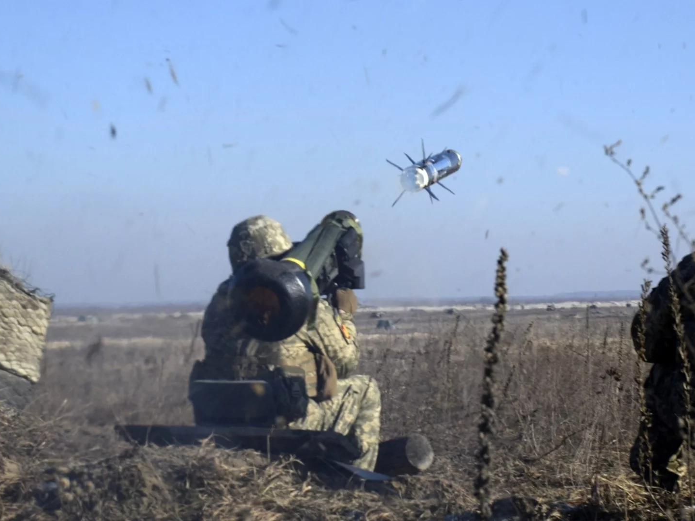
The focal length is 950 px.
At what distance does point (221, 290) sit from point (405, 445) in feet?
6.56

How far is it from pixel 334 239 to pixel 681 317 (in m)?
4.03

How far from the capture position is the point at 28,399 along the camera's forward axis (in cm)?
834

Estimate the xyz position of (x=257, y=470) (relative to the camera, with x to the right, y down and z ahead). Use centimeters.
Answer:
(-60, 139, 631)

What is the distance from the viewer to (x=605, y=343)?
782 cm

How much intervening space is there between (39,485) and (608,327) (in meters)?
6.23

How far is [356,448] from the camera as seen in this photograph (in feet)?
24.8

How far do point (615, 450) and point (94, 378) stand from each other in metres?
6.68

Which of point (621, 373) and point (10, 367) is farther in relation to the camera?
point (10, 367)

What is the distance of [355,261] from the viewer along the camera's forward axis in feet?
28.7

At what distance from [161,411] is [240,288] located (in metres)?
4.38

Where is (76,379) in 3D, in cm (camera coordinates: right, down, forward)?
(-307, 136, 1078)

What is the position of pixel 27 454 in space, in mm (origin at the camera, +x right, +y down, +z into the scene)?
(-2467, 1497, 7316)

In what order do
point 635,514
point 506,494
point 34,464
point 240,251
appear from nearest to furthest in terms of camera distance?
point 635,514, point 506,494, point 34,464, point 240,251

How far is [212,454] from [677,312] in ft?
11.8

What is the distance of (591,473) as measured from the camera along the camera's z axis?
5447 mm

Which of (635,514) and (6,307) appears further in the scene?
(6,307)

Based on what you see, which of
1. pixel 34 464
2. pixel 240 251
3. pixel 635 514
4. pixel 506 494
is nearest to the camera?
pixel 635 514

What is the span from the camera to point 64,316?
19931 mm

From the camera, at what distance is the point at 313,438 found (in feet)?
22.6

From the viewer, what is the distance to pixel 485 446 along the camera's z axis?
2.92m

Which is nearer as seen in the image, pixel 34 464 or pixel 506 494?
pixel 506 494

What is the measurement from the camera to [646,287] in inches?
173
